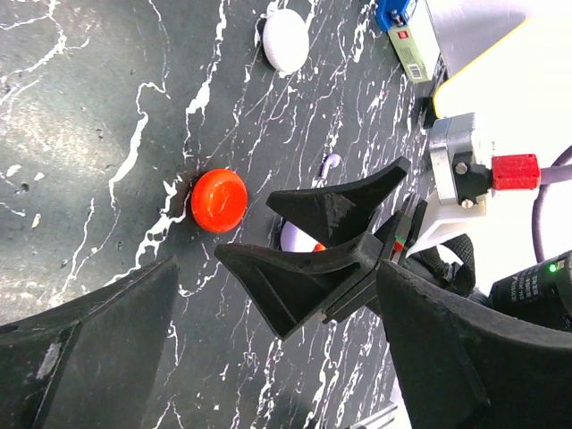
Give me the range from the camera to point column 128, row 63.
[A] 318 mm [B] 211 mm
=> B
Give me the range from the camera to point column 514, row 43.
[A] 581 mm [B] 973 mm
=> A
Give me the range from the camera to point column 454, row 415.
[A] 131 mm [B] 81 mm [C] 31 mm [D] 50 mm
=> B
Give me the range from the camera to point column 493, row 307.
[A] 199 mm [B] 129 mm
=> A
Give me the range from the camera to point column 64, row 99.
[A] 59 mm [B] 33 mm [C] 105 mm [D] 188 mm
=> D
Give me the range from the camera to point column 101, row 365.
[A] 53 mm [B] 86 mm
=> B
